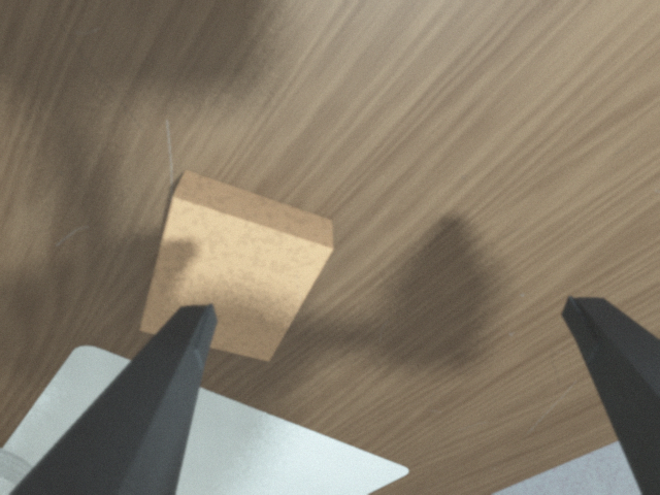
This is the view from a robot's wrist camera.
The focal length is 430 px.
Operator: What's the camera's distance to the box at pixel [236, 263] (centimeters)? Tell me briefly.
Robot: Approximately 18 cm.
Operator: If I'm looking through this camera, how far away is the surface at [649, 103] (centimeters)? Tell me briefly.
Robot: I'd say 17 cm.
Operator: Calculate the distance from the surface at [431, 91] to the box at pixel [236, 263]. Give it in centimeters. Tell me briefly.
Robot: They're about 10 cm apart.
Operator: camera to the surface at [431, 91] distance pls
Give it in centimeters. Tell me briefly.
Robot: 16 cm or so.
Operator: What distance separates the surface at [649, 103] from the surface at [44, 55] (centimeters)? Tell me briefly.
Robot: Around 22 cm, point to point.
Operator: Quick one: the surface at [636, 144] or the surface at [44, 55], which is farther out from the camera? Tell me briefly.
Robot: The surface at [636, 144] is farther.
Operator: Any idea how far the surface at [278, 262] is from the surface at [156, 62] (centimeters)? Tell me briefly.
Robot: 9 cm or so.
